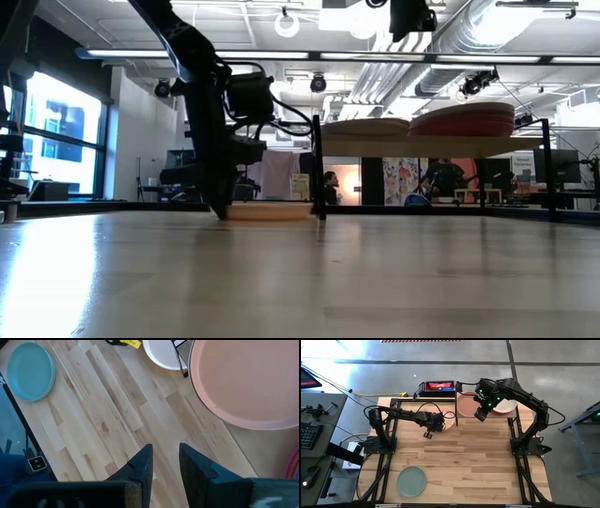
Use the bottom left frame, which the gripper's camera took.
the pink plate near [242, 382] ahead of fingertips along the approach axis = 0.137 metres
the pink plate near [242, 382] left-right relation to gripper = right
